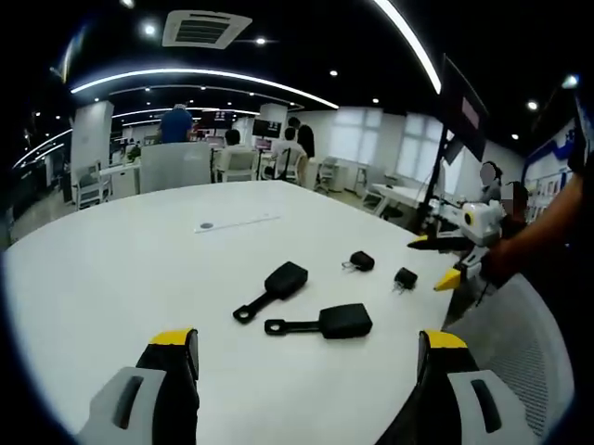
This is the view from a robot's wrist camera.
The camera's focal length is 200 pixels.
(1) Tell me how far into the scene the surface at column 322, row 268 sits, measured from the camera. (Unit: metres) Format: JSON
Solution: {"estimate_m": 0.425}
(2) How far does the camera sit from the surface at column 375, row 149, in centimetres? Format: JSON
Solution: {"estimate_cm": 426.4}
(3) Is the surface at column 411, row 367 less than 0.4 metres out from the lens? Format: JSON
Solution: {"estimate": true}
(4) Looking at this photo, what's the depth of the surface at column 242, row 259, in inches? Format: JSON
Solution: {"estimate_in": 16.1}
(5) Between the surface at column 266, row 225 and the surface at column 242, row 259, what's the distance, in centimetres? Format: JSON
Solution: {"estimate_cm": 19.4}
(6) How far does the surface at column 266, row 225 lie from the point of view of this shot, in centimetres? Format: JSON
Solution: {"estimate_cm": 58.3}
